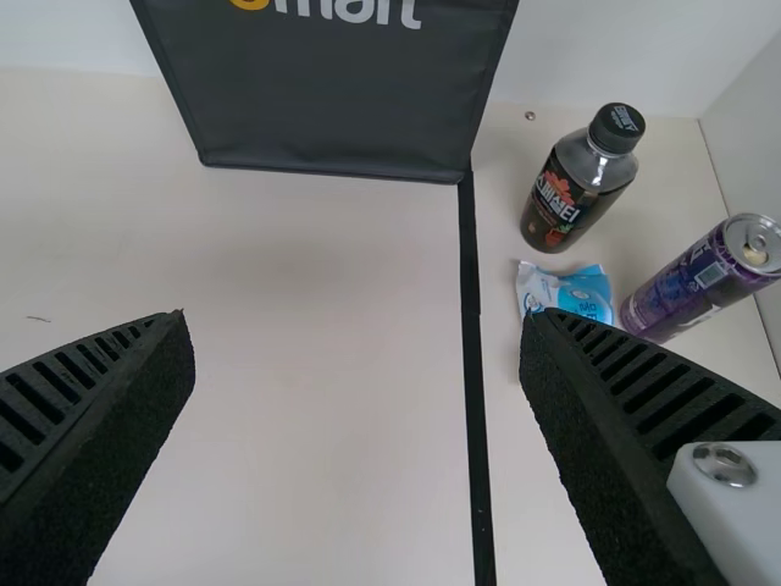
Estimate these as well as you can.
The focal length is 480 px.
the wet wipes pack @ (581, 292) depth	44 centimetres
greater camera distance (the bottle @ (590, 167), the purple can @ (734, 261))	The bottle
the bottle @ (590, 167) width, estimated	7 centimetres
